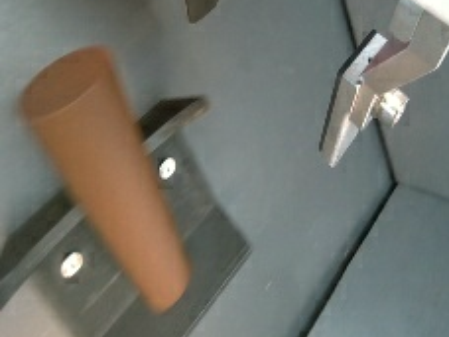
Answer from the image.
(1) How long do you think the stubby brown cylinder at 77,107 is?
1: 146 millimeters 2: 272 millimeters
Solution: 1
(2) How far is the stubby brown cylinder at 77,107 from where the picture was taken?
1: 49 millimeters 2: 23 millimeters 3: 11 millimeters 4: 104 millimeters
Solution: 4
